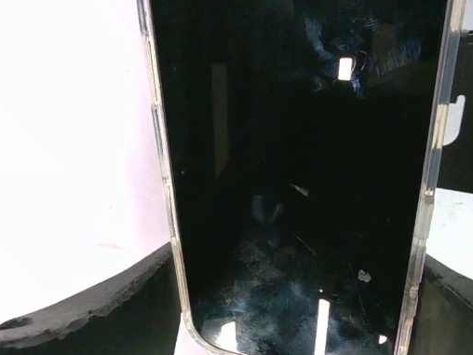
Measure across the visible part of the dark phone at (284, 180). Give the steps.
True size: about 6.7 cm
Edge pixels: (169, 180), (421, 180)
Apparent size = 421 - 169 = 252 px
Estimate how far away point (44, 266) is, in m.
0.455
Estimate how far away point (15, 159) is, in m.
0.393
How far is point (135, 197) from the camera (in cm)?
45.4
